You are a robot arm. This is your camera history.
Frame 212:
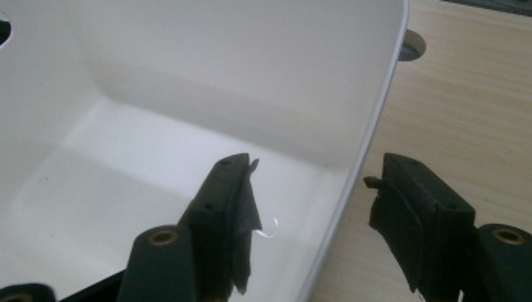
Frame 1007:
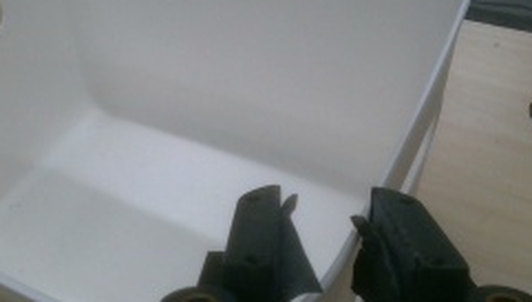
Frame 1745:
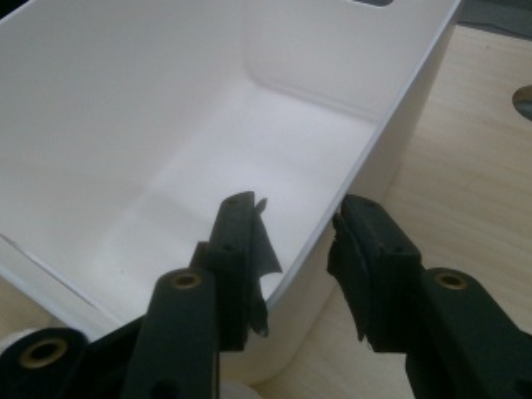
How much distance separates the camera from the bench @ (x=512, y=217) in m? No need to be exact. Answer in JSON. {"result_m": 0.25}
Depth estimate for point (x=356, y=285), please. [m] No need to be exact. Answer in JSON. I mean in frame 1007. {"result_m": 0.10}
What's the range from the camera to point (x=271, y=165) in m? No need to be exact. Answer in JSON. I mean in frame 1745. {"result_m": 0.29}
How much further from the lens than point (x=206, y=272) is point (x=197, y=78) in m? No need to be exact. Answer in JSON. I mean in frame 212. {"result_m": 0.20}
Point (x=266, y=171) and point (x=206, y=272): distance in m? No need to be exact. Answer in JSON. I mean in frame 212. {"result_m": 0.19}
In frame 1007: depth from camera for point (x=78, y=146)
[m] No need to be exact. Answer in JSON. {"result_m": 0.33}
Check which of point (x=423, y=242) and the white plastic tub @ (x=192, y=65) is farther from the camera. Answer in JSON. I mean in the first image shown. {"result": "white plastic tub @ (x=192, y=65)"}
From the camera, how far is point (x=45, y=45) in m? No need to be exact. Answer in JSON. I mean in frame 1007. {"result_m": 0.31}
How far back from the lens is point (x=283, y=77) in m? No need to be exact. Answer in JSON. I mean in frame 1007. {"result_m": 0.28}
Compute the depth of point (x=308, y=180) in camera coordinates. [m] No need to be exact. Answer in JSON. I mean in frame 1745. {"result_m": 0.28}
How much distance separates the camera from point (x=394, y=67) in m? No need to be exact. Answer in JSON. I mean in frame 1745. {"result_m": 0.27}
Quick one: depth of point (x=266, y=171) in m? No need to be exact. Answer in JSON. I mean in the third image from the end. {"result_m": 0.26}
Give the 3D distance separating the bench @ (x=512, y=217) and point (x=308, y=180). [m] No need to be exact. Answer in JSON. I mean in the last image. {"result_m": 0.15}
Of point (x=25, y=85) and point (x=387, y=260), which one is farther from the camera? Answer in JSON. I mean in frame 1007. {"result": "point (x=25, y=85)"}
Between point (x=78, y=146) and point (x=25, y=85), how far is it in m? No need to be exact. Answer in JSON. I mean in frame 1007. {"result_m": 0.05}
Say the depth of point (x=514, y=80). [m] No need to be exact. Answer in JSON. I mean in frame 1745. {"result_m": 0.32}
